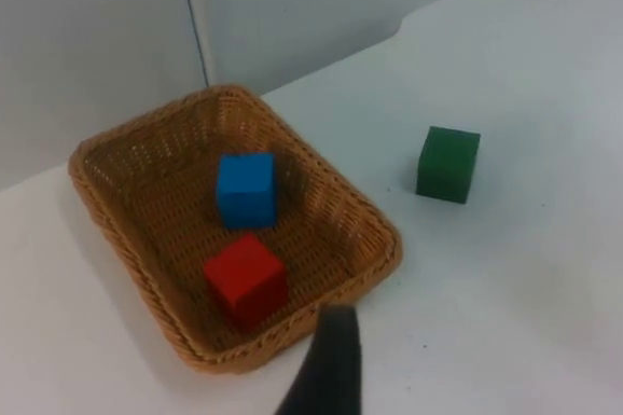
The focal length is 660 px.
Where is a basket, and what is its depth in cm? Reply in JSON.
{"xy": [115, 220], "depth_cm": 56.8}
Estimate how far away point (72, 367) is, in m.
0.54
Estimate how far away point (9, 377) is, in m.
0.54
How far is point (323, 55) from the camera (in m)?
0.84
